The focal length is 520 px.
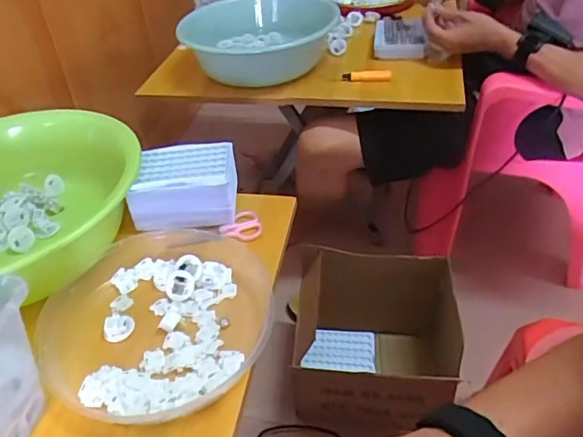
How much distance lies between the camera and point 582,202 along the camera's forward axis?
111.9cm

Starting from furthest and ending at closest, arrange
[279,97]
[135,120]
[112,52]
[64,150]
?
1. [135,120]
2. [112,52]
3. [279,97]
4. [64,150]

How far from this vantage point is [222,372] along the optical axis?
484 millimetres

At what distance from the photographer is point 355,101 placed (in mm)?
889

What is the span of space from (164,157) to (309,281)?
0.474 metres

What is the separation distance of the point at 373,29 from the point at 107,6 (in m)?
0.634

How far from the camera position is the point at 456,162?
103.4cm

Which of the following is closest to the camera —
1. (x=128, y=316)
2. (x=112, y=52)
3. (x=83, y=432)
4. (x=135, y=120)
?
(x=83, y=432)

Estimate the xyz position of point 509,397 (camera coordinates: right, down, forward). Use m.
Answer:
(0.137, 0.114, 0.353)

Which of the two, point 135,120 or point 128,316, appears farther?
point 135,120

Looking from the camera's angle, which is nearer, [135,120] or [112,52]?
[112,52]

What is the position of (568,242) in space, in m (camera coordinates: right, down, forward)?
(0.582, 0.050, 1.177)

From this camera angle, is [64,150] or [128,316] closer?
[128,316]

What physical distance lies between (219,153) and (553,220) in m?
0.785

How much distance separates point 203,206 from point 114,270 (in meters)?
0.129

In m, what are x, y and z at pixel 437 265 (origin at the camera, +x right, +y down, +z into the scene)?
(0.250, 0.081, 0.946)

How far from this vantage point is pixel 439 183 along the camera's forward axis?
1.117 metres

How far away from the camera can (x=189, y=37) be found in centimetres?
98.8

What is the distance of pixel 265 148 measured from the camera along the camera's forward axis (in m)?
1.843

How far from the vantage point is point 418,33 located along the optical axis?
105.1cm

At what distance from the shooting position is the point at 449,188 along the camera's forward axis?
3.585 ft

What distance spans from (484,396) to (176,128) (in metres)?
1.487

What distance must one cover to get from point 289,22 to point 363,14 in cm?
16.5
